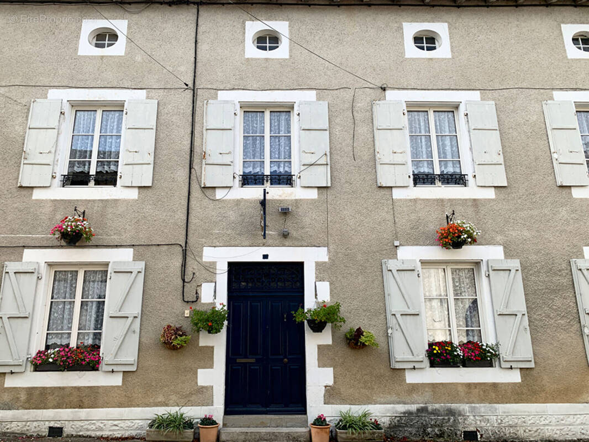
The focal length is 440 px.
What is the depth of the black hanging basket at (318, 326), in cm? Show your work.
Opposite edges: (306, 321), (326, 325)
Actual span ~ 30.0 cm
Apparent span = sqrt((326 - 306)**2 + (325 - 321)**2) = 20 px
Distance from the camera = focal length * actual span / apparent span = 440 * 30.0 / 20 = 660.0 cm
